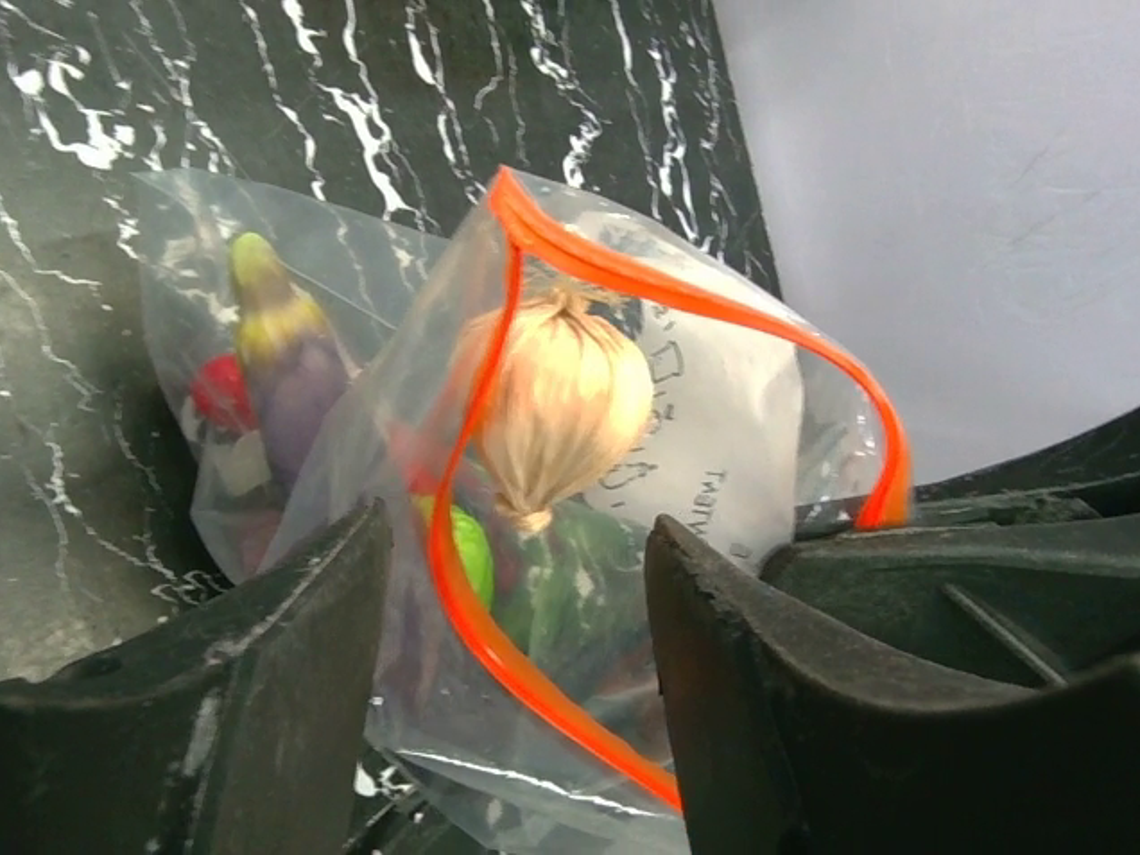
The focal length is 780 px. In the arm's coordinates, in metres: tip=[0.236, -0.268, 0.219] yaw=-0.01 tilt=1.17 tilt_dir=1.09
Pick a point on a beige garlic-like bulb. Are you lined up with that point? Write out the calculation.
Beige garlic-like bulb: at (572, 393)
Going straight down, the gripper lands at: (122, 516)
Gap right in the picture ≈ 0.007 m
Gap up in the picture ≈ 0.026 m
Picture right, in the arm's axes = (cos(yaw), sin(yaw)) = (cos(-0.01), sin(-0.01)) = (1.000, -0.010)
Picture up, in the arm's axes = (-sin(yaw), cos(yaw)) = (0.010, 1.000)
Move = gap right * picture right + gap up * picture up = 0.007 * (1.000, -0.010) + 0.026 * (0.010, 1.000) = (0.007, 0.026) m
New position = tip + move = (0.236, -0.268) + (0.007, 0.026) = (0.243, -0.242) m
Distance to move = sqrt(0.007^2 + 0.026^2) = 0.027 m
Lined up (within 0.02 m)? 0.027 >= 0.02, so no
